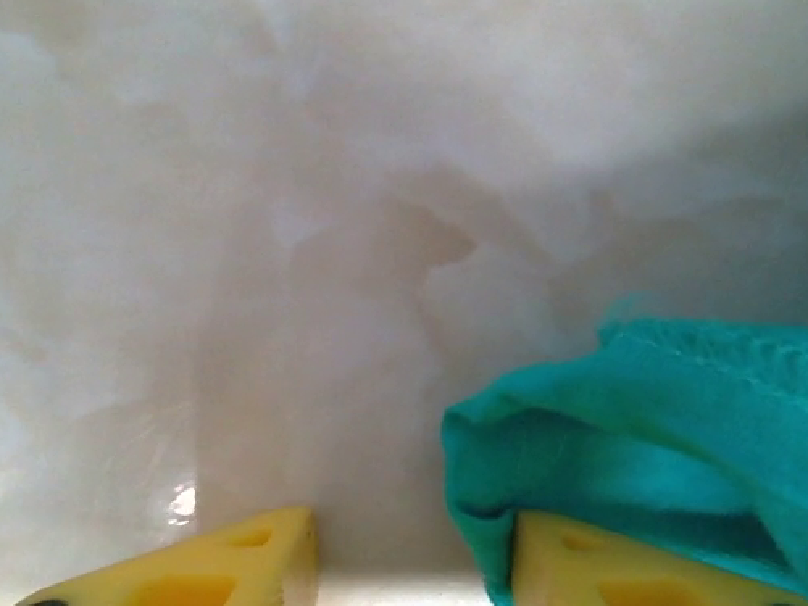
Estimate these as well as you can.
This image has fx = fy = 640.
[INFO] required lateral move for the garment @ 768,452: right
